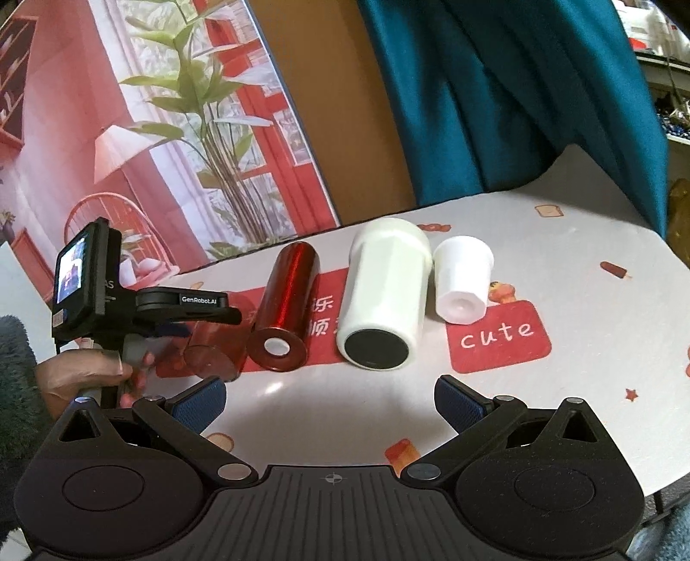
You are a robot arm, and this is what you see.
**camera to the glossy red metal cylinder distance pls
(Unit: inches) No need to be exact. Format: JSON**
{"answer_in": 13}

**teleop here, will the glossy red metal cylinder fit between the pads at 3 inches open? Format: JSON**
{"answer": true}

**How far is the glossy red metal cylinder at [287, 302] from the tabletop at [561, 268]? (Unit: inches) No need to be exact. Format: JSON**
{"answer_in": 12}

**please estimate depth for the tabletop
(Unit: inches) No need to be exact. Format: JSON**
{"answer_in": 12}

